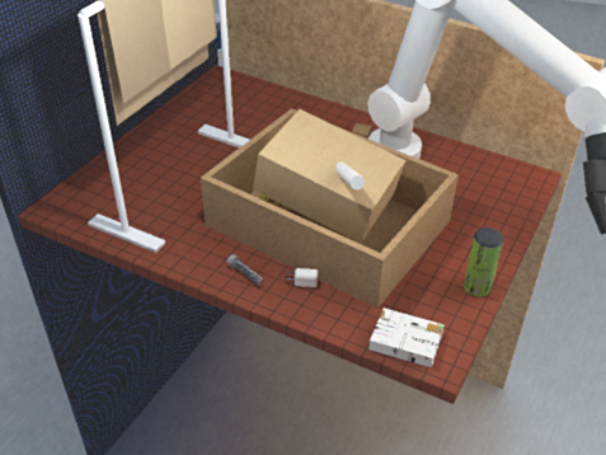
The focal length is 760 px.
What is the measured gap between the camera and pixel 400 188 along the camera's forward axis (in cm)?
158.3

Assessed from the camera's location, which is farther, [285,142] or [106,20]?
[285,142]

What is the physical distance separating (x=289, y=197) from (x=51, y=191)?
1.714 feet

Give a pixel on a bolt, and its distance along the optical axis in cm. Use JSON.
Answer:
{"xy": [244, 270], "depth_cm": 142.8}

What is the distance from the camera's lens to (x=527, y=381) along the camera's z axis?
2362 mm

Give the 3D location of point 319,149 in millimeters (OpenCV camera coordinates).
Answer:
(32, -147, 1446)

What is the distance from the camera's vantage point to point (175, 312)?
2.27m

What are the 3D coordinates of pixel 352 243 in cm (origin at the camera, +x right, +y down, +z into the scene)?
(8.7, 2.8, 133.6)

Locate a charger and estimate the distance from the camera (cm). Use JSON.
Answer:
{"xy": [304, 277], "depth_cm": 140.0}

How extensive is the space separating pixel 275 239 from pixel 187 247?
18.0 centimetres

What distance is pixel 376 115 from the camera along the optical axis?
165.5 centimetres

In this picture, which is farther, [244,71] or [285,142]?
[244,71]

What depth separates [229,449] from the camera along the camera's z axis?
2.18 metres

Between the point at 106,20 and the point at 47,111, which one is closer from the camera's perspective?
the point at 106,20

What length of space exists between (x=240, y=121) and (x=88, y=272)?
50.2 cm

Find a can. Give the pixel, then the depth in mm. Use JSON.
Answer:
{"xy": [483, 262], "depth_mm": 1341}

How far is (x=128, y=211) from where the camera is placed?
158.0cm

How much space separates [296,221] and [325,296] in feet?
0.49

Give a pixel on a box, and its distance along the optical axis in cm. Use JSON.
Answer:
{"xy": [407, 337], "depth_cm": 129.5}

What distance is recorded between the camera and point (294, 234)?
55.27 inches

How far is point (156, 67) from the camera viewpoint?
1.42 metres
